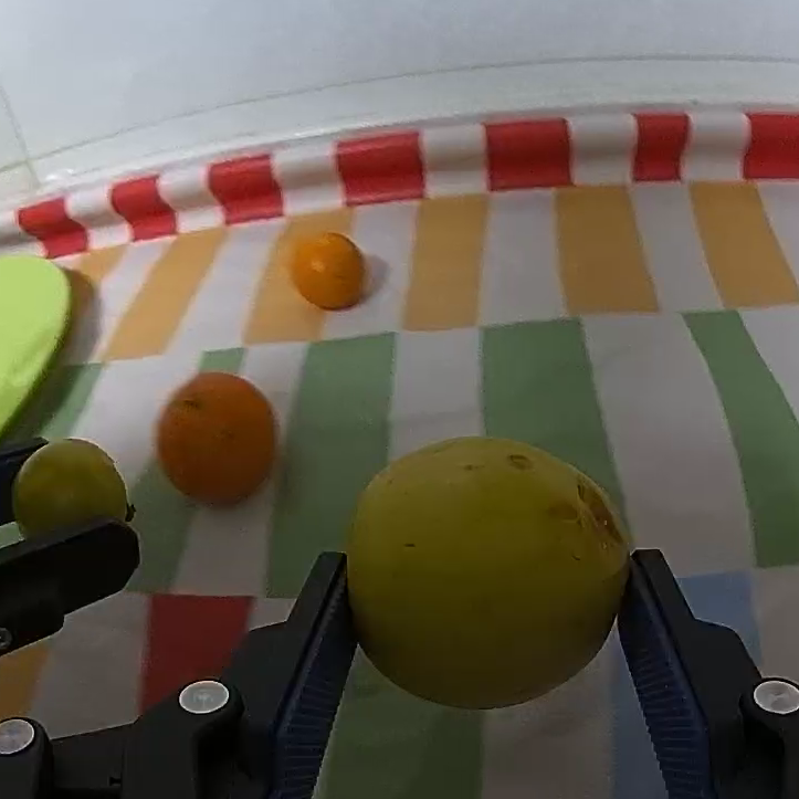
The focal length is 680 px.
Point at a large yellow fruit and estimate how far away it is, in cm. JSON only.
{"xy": [487, 558], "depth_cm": 9.9}
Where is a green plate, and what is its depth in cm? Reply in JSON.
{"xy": [2, 348], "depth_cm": 28.2}
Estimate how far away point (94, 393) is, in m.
0.258
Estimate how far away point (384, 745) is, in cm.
14.9
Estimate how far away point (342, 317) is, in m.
0.277
